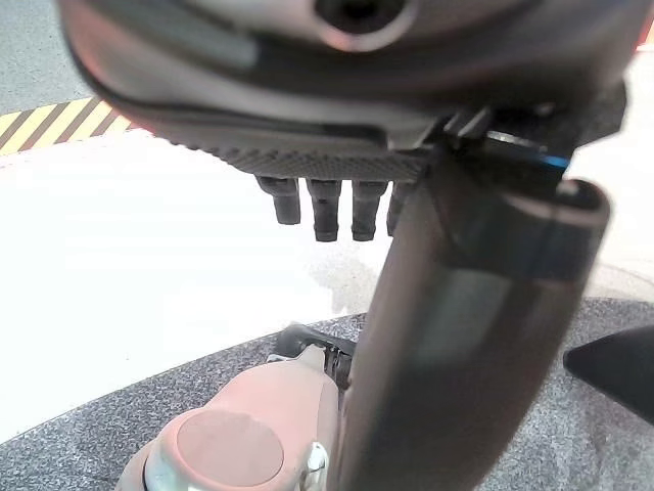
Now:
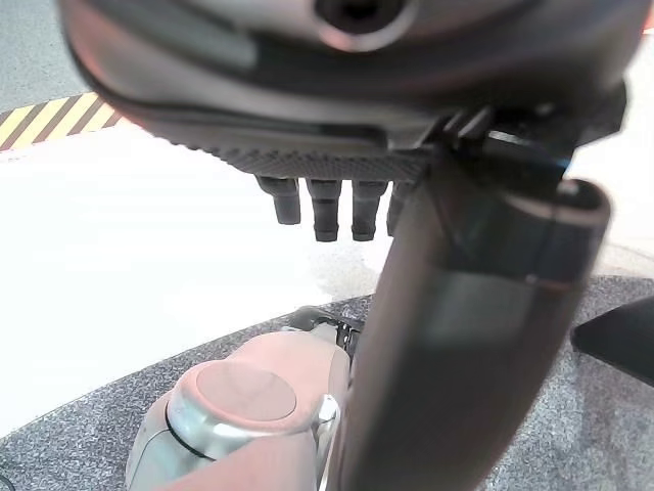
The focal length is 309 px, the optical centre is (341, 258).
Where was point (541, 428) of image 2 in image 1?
[530, 453]
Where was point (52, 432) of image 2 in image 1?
[33, 449]
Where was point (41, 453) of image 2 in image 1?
[21, 471]
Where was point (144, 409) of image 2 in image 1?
[126, 429]
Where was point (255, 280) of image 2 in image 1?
[243, 297]
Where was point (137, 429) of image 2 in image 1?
[118, 449]
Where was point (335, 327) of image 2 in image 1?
[323, 350]
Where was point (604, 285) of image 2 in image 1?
[599, 308]
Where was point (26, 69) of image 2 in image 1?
[14, 73]
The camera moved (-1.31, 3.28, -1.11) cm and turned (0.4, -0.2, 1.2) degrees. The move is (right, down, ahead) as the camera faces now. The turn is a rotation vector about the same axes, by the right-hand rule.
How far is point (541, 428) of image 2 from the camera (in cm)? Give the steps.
In image 1: (530, 453)
Lens distortion: small
Without the rotation = (530, 453) rotated by (-0.4, 0.2, -1.2) degrees = (536, 452)
Shift in y = 452 − 428 = 24 px
Pixels from centre = 452 − 258 = 194 px
Depth = (focal length × move down − pixels from centre × move ahead) ÷ shift = (309 × 3.28 − 194 × (-1.11)) ÷ 24 = (1013.52 − (-215.34)) ÷ 24 = 1228.86 ÷ 24 = 51.2 cm
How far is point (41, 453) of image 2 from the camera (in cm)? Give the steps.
In image 1: (21, 471)
Lens distortion: too large to triangulate
Depth ≈ 43.0 cm
